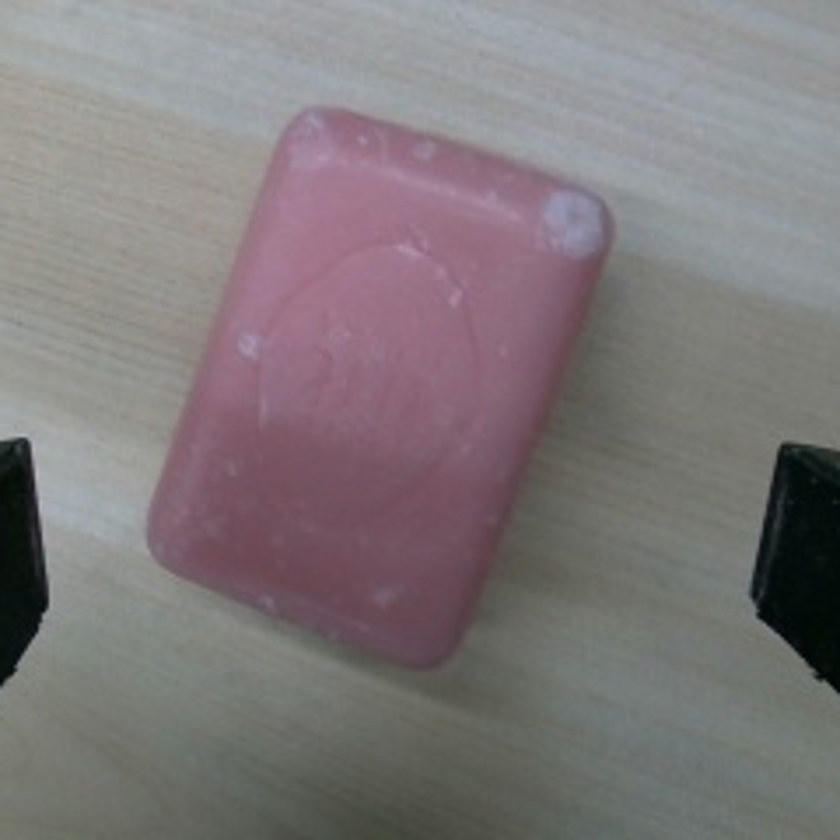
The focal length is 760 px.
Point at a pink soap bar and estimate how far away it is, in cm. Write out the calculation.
Location: (421, 253)
Endpoints: (288, 617), (461, 147)
Span in pixels = √((461 − 288)² + (617 − 147)²) = 501 px
Actual span ≈ 7.4 cm
Distance = focal length × actual span / span in pixels = 760 × 7.4 / 501 = 11.2 cm
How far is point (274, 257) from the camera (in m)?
0.11
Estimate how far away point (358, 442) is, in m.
0.11
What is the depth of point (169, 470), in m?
0.12
